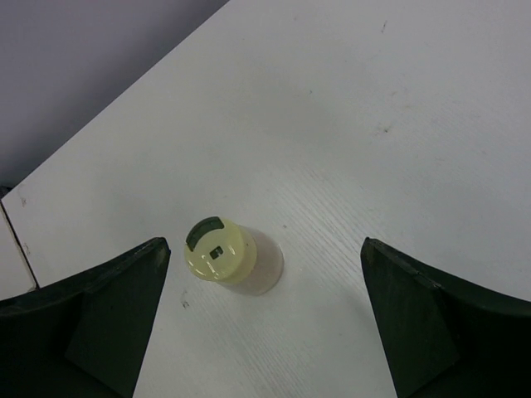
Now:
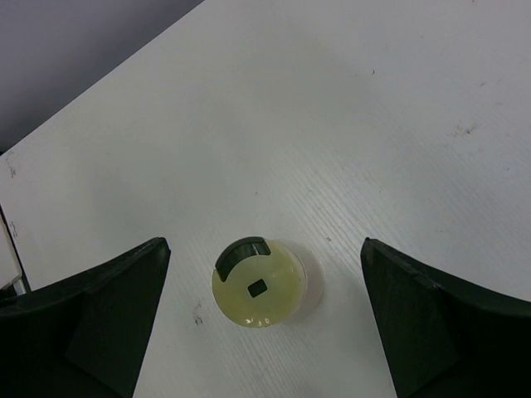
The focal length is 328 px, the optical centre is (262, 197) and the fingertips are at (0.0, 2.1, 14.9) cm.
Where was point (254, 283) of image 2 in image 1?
[214, 249]
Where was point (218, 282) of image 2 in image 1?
[188, 251]
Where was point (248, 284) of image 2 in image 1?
[210, 250]
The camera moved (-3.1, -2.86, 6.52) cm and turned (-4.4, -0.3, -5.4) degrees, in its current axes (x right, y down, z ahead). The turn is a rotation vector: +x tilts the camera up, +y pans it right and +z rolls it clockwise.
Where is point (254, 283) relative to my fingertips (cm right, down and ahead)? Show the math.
Same point in image 1: (214, 249)
Lens distortion: small
With the camera's turn undone = (214, 249) rotated by (4.4, 0.3, 5.4) degrees = (213, 219)
Parallax in y = 219 − 283 = -64 px
Pixels from centre = 219 − 197 = 22 px
Depth = (focal length × move down − pixels from centre × move ahead) ÷ parallax = (328 × (-2.86) − 22 × 6.52) ÷ (-64) = (-938.08 − 143.44) ÷ (-64) = -1081.52 ÷ (-64) = 16.9 cm
Right of the camera = (x − centre x) × depth ÷ focal length = (254 − 262) × 16.9 ÷ 328 = -0.4 cm
Down from the camera = (y − centre y) × depth ÷ focal length = (283 − 197) × 16.9 ÷ 328 = 4.4 cm
Offset = (right, down, depth) − fingertips = (-0.4, 4.4, 16.9) − (0.0, 2.1, 14.9) = (-0.4, 2.3, 2.0) cm
Would the fingertips close on that exact spot? no
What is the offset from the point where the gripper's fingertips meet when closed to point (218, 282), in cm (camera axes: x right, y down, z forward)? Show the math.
Same point in image 1: (188, 251)
Lens distortion: small
With the camera's turn undone = (188, 251) rotated by (4.4, 0.3, 5.4) degrees = (187, 218)
Parallax in y = 218 − 282 = -64 px
Pixels from centre = 218 − 197 = 21 px
Depth = (focal length × move down − pixels from centre × move ahead) ÷ parallax = (328 × (-2.86) − 21 × 6.52) ÷ (-64) = (-938.08 − 136.92) ÷ (-64) = -1075 ÷ (-64) = 16.8 cm
Right of the camera = (x − centre x) × depth ÷ focal length = (218 − 262) × 16.8 ÷ 328 = -2.3 cm
Down from the camera = (y − centre y) × depth ÷ focal length = (282 − 197) × 16.8 ÷ 328 = 4.4 cm
Offset = (right, down, depth) − fingertips = (-2.3, 4.4, 16.8) − (0.0, 2.1, 14.9) = (-2.3, 2.3, 1.9) cm
Would the fingertips close on that exact spot? no
